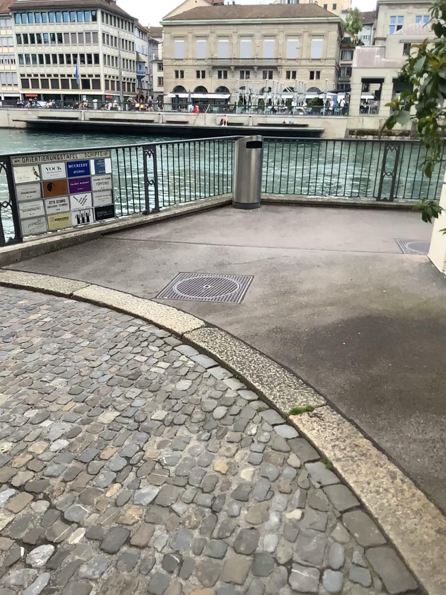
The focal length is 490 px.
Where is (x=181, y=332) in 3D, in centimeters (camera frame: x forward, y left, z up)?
(391, 32, -33)

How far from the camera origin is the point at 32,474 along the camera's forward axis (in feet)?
7.56

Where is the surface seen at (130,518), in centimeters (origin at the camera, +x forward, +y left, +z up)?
(205, 38, -95)

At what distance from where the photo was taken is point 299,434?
102 inches

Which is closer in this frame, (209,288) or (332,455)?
(332,455)

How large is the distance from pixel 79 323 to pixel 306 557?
2820 millimetres

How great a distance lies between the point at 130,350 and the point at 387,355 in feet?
5.99

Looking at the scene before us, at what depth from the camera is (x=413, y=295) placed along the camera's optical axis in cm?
444

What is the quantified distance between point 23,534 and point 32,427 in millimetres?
772

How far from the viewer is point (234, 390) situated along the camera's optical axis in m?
3.06

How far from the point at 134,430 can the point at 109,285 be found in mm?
2457

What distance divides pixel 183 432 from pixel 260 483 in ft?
1.84

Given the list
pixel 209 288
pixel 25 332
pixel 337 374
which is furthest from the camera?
pixel 209 288

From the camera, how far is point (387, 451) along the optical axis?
2.45 meters

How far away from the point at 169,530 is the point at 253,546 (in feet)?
1.12

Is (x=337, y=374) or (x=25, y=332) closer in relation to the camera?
(x=337, y=374)

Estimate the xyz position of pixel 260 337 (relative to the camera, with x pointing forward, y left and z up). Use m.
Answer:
(3.73, -0.29, -0.35)

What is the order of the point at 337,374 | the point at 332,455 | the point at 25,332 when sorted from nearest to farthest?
the point at 332,455
the point at 337,374
the point at 25,332

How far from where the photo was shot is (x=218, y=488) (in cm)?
222

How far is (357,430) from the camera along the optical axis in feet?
8.62

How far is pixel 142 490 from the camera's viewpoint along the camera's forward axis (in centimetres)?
221

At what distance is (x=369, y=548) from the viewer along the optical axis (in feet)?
6.23
